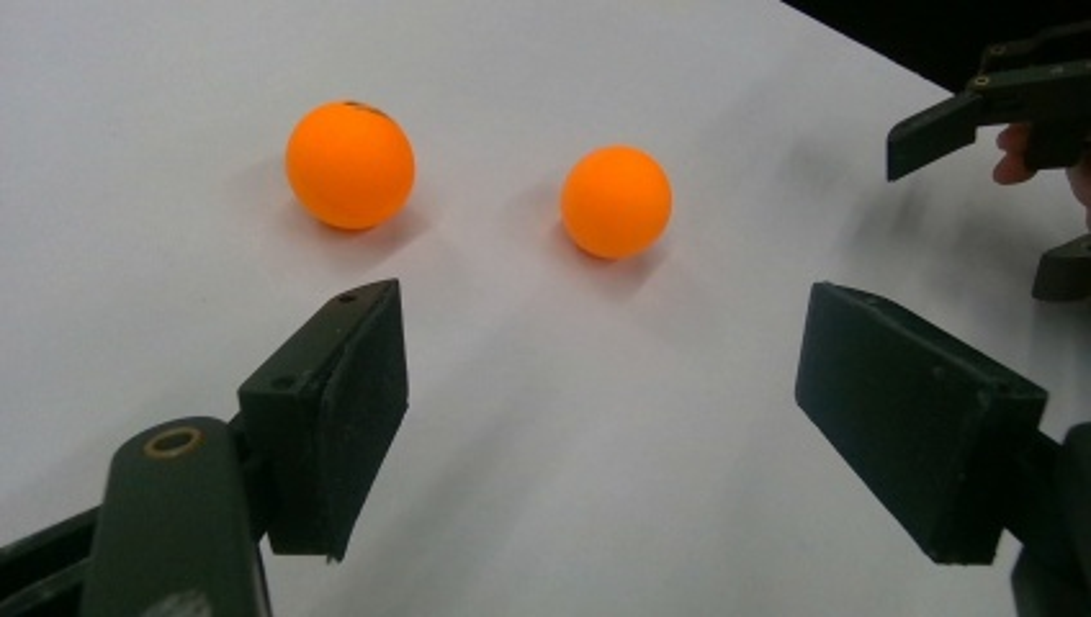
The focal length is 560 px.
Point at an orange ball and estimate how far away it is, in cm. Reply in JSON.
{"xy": [351, 168], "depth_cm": 16.8}
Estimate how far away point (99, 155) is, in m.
0.18
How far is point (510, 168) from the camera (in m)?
0.23
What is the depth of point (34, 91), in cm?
19.1
